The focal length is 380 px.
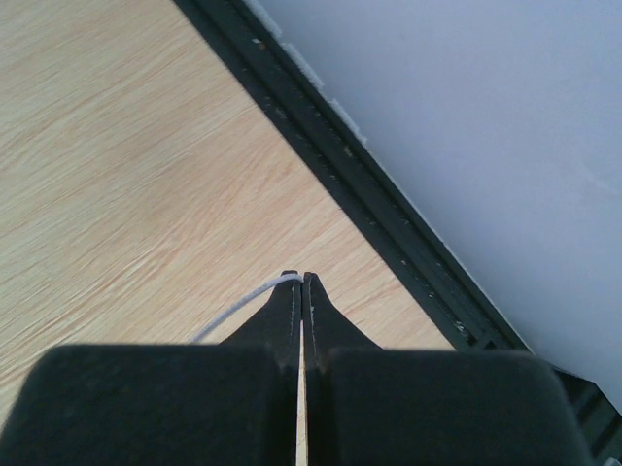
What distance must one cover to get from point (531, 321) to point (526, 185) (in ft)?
0.58

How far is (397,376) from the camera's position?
31mm

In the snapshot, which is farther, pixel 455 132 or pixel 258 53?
pixel 258 53

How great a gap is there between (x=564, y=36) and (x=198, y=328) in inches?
11.24

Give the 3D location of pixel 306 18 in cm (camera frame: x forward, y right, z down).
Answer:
(31.8, -0.6, -18.2)

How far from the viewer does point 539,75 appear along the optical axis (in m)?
0.20

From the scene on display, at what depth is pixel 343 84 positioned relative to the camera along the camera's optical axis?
341mm

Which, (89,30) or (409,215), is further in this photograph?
(409,215)

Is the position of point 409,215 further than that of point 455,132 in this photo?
Yes

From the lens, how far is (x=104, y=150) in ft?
0.95

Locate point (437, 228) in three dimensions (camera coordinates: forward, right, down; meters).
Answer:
(0.381, 0.124, -0.007)

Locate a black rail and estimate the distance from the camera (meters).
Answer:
(389, 223), 0.349 meters

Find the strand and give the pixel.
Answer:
(242,302)

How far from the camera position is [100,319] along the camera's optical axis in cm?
27.6

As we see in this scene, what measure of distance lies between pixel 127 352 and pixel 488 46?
24.0cm

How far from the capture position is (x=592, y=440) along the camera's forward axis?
1.136ft

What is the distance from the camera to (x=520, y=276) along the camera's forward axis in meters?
0.34

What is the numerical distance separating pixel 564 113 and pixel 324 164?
7.29 inches

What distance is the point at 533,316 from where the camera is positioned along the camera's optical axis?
1.193 feet
